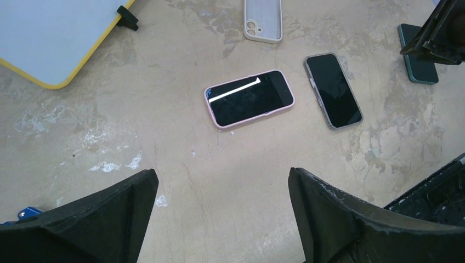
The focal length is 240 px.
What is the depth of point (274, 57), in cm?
44.4
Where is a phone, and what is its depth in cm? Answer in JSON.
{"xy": [338, 103], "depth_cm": 43.7}
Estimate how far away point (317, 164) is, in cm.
40.6
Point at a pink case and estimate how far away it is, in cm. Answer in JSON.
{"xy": [226, 127], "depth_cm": 37.9}
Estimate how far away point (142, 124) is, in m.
0.36
